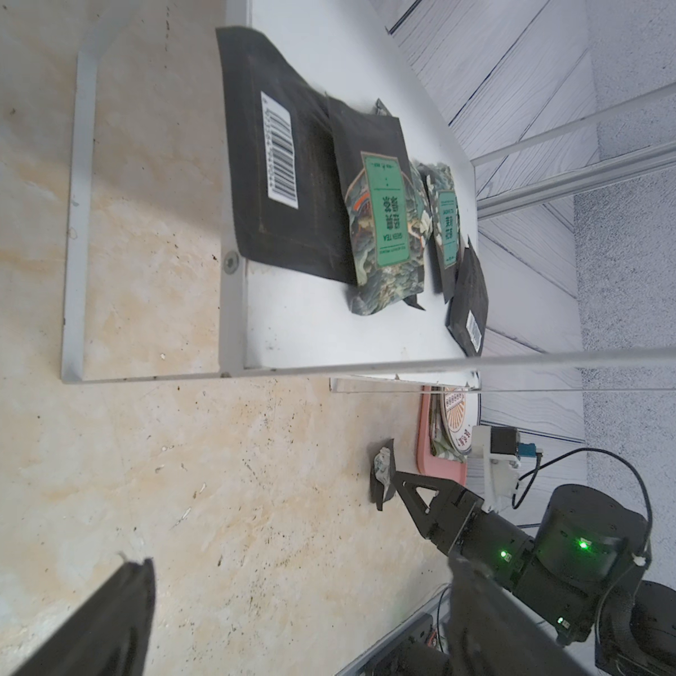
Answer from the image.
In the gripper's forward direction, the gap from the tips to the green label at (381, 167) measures 14.2 cm.
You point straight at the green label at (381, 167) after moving 4.6 cm to the right and 8.2 cm up.
